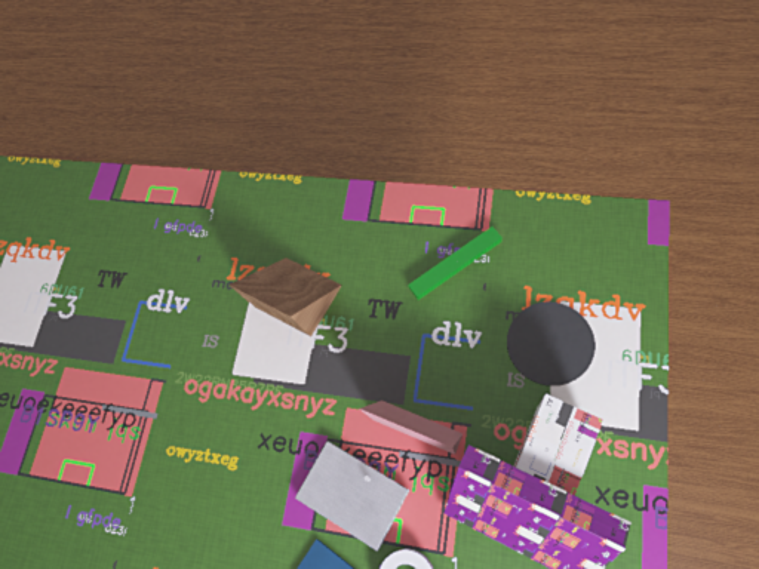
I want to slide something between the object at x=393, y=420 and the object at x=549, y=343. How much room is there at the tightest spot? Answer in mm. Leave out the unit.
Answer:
91
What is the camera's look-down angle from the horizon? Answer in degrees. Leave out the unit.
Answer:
68
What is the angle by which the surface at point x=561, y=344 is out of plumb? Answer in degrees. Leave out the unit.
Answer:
90
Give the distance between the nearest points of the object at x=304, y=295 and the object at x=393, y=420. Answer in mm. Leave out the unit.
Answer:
113
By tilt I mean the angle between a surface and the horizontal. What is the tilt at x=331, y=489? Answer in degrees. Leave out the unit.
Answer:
0
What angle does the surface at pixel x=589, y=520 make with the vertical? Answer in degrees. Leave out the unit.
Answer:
67
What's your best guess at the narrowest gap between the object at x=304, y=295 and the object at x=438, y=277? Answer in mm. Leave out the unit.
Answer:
82
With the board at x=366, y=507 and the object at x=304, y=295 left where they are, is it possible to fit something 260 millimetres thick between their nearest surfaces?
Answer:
nope
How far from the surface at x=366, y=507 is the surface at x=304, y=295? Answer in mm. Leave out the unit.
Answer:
235
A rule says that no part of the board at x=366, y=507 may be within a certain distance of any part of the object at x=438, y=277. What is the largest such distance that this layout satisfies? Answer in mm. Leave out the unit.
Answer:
188
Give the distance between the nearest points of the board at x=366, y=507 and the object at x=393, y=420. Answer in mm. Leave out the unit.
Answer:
44
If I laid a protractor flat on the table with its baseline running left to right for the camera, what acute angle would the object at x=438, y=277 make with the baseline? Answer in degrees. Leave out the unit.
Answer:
34
